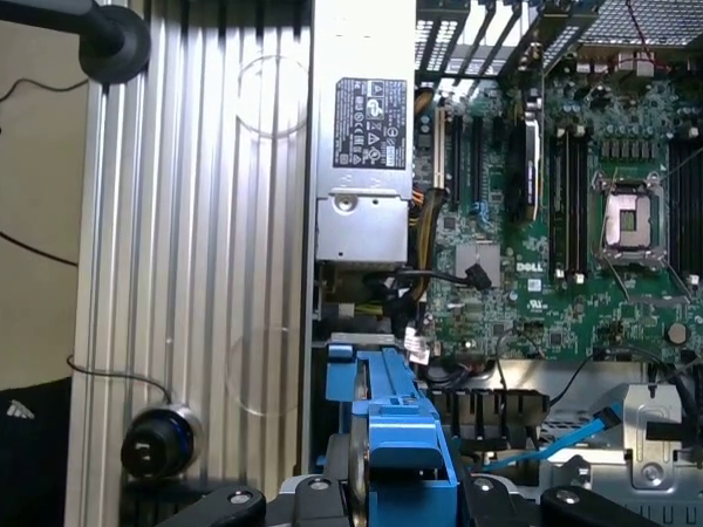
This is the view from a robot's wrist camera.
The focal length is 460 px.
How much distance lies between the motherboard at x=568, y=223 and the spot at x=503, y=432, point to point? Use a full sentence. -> Measured in 3D, the distance from the motherboard at x=568, y=223 to the spot at x=503, y=432 is 219 mm.
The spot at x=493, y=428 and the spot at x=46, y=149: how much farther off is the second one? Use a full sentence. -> Behind the spot at x=493, y=428, at a greater camera distance, sits the spot at x=46, y=149, by 972 mm.
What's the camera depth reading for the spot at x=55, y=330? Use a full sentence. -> Seen from the camera, the spot at x=55, y=330 lies at a depth of 1287 mm.
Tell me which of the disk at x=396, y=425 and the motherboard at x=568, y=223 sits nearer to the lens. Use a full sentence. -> From the camera's viewpoint, the closer of the disk at x=396, y=425 and the motherboard at x=568, y=223 is the disk.
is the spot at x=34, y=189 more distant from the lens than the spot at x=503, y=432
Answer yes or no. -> Yes.
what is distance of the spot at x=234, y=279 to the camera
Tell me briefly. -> The depth at the spot at x=234, y=279 is 490 mm.
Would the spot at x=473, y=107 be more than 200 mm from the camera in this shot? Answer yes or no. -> Yes.
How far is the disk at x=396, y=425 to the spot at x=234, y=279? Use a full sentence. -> The real-world distance between the disk at x=396, y=425 and the spot at x=234, y=279 is approximately 401 mm.
